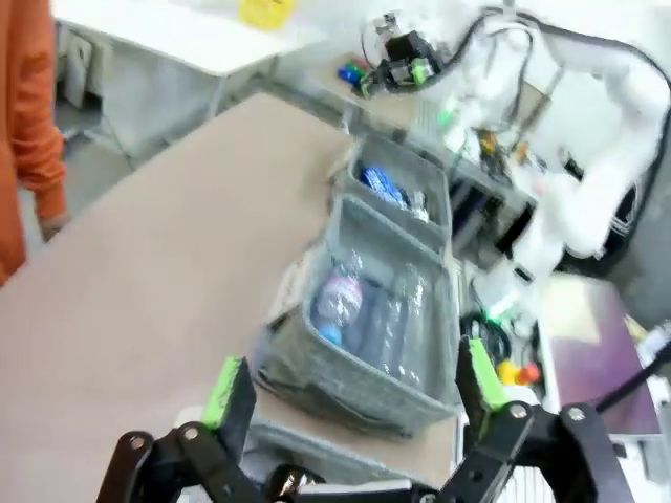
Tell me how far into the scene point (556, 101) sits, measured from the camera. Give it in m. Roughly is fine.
2.75 meters
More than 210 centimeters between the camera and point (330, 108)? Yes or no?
yes
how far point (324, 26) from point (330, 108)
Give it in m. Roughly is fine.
0.75 meters
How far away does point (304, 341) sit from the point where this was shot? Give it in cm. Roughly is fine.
35 centimeters
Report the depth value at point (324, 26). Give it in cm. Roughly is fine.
285 centimeters
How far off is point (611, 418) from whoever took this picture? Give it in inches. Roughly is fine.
27 inches
